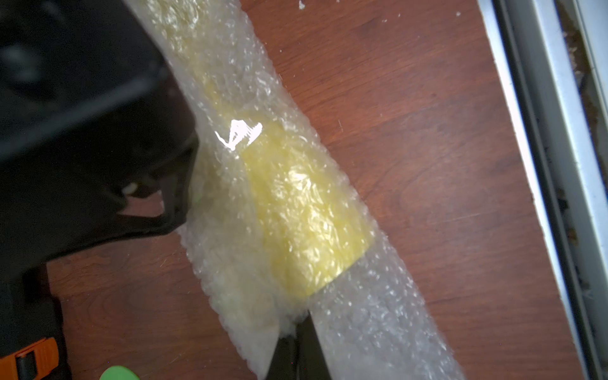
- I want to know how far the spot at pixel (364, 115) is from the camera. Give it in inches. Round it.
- 6 in.
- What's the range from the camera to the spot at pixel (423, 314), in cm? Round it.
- 14 cm.
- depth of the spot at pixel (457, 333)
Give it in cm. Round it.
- 14 cm.
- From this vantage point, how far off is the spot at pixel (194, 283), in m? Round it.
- 0.19 m.
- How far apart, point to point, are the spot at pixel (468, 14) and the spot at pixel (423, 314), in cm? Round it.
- 18 cm.
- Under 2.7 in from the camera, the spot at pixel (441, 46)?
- No.
